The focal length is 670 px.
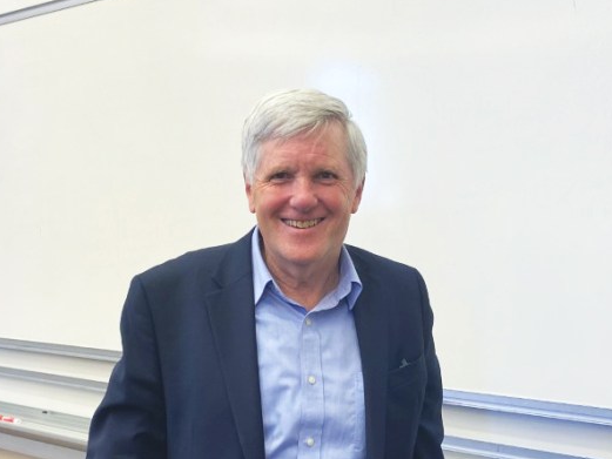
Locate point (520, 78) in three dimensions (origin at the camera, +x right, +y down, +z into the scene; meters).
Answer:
(0.46, -0.32, 1.45)

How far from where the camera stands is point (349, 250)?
1.11 metres

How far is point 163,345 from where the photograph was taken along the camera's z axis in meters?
0.97

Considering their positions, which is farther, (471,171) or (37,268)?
(37,268)

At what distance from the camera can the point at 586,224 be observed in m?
1.37

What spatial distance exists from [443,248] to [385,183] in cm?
21

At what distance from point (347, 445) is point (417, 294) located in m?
0.28

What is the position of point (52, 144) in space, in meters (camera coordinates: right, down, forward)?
(-0.84, -0.28, 2.23)

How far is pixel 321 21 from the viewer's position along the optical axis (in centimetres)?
170

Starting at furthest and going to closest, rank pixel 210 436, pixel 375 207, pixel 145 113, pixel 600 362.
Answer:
1. pixel 145 113
2. pixel 375 207
3. pixel 600 362
4. pixel 210 436

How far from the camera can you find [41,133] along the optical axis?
2.26 metres

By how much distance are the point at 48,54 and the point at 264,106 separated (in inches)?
61.2

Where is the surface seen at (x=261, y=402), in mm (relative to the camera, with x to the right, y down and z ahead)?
(-64, 246, 947)

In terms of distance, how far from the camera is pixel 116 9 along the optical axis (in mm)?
2087

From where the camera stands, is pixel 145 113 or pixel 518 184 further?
pixel 145 113

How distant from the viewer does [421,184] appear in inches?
61.7

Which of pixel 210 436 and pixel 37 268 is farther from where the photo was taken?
pixel 37 268

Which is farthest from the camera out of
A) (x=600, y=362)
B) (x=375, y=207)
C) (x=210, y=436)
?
(x=375, y=207)

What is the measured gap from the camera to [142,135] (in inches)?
79.9

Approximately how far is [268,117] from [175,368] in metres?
0.39

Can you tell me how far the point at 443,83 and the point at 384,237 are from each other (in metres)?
0.38

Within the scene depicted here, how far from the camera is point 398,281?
1100 mm

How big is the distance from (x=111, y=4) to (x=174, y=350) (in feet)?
4.85
